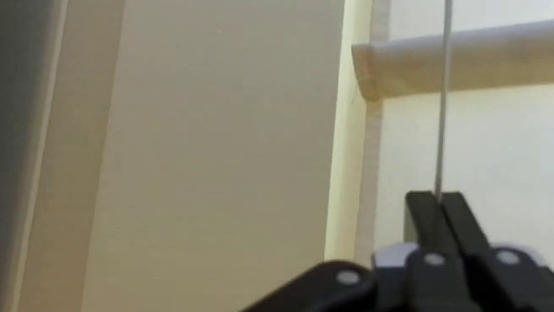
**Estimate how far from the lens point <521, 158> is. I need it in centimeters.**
around 22.1 cm

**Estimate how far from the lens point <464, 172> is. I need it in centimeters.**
around 23.2 cm

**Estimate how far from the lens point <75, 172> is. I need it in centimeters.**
around 36.0 cm

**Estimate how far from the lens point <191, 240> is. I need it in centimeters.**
around 29.6 cm

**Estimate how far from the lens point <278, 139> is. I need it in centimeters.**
around 28.1 cm

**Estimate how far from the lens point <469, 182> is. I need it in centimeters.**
around 23.0 cm

